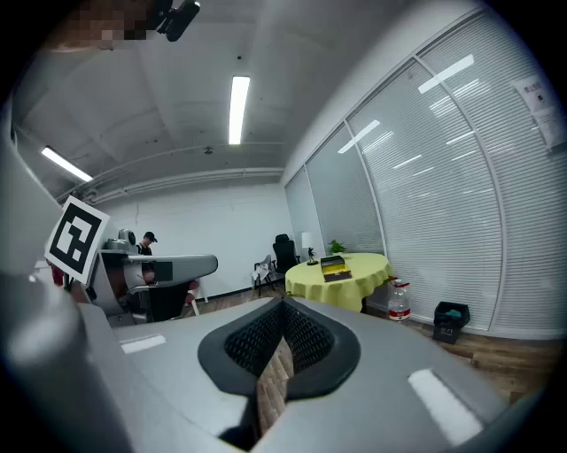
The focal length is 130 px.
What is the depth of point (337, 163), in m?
1.646
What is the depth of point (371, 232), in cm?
136.1
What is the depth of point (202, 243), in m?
2.729
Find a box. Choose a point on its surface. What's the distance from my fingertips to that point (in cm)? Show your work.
Where the fingertips would meet: at (275, 291), depth ≈ 10.7 cm
Box: at (334, 268), depth ≈ 105.8 cm
Ahead = object depth − fingertip depth = 105.8 − 10.7 = 95.1 cm
Right of the fingertips ≈ 43.3 cm
Down from the fingertips ≈ 28.5 cm
Total distance = √(ahead² + right² + down²) = √(95.1² + 43.3² + 28.5²) = 108.3 cm
